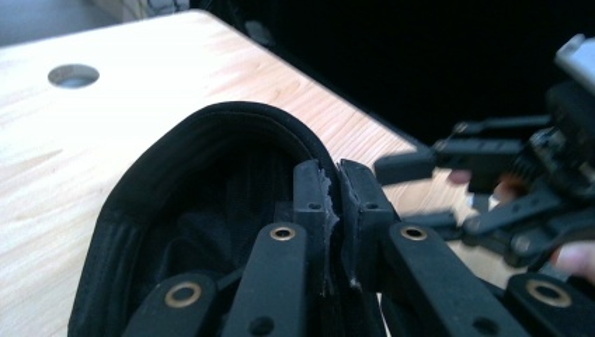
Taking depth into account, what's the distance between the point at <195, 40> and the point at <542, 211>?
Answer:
46.7 cm
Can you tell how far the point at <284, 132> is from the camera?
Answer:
16.3 cm
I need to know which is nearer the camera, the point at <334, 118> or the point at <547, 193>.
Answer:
the point at <547, 193>
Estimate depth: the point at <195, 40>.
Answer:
45.9 cm
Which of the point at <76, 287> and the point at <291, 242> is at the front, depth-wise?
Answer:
the point at <291, 242>
